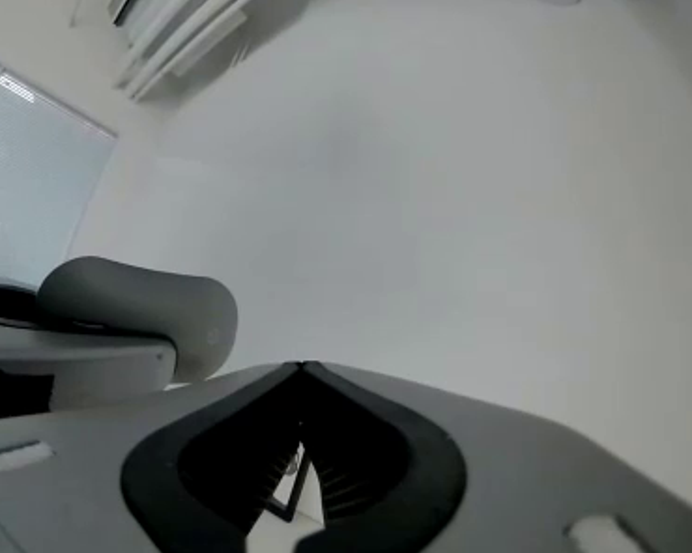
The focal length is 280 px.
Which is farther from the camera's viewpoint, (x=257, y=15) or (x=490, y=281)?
(x=257, y=15)

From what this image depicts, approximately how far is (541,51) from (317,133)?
0.663 meters

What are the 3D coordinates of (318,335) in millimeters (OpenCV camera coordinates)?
(-59, 134, 642)

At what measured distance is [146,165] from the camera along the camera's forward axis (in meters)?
1.739

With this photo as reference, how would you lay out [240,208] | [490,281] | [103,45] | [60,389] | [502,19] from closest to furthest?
[60,389], [490,281], [502,19], [240,208], [103,45]

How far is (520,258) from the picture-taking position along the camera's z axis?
0.473 metres

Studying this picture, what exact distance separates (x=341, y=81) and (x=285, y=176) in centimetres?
38.8

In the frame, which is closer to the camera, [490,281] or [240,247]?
[490,281]

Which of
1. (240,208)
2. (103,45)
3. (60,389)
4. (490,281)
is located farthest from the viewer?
(103,45)

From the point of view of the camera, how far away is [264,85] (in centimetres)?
108.1

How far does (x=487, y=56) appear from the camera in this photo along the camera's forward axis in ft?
1.838

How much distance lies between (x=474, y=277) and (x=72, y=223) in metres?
2.452

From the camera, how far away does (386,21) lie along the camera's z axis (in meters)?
0.772

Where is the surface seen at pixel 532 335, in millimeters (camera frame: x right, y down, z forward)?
(306, 104, 441)

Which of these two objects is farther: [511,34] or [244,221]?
[244,221]

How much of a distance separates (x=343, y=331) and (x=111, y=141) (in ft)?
7.828

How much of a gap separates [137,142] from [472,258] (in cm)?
251.6

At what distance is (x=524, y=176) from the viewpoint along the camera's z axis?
19.27 inches

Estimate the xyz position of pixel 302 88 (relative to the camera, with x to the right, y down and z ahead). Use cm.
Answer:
(-15.1, -71.1, 91.5)

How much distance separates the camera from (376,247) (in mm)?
621

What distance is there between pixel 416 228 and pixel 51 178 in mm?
2401

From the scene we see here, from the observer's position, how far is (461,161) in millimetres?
561

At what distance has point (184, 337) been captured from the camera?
12.8cm
